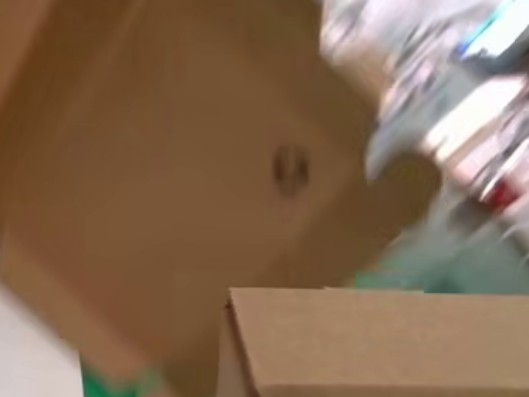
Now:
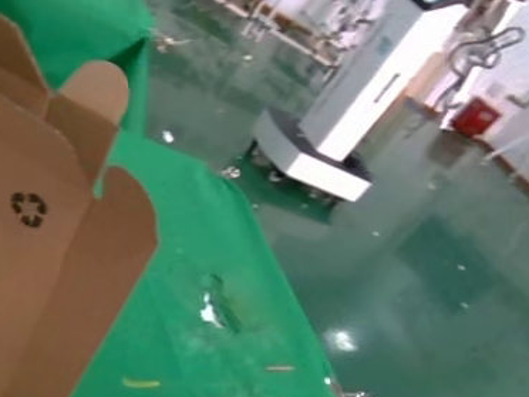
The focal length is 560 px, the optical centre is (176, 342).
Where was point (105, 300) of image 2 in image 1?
[341, 274]
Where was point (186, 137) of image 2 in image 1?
hidden
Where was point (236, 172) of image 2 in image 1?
hidden
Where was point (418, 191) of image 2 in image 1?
[443, 252]
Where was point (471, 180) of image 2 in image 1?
[491, 249]
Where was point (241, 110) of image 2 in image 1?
hidden
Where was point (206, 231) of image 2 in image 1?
hidden
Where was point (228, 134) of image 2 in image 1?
hidden
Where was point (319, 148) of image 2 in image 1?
hidden
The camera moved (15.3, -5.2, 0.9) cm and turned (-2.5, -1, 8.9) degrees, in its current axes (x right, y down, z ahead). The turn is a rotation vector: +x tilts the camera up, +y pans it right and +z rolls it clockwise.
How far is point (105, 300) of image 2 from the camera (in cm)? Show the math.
Same point in image 1: (341, 274)
Lens distortion: small
Without the rotation = (341, 274) rotated by (2.5, 1, -8.9) degrees = (338, 223)
Disparity in x = 338 - 105 = 233 px
Pixels from centre = 338 - 176 = 162 px
Depth = (focal length * move right - pixels from centre * move ahead) / disparity = (560 * 15.3 - 162 * 0.9) / 233 = (8568 - 145.8) / 233 = 8422.2 / 233 = 36.1 cm
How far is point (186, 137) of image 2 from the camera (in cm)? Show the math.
Same point in image 1: hidden, so can't triangulate
Depth by eye ≈ 289.6 cm
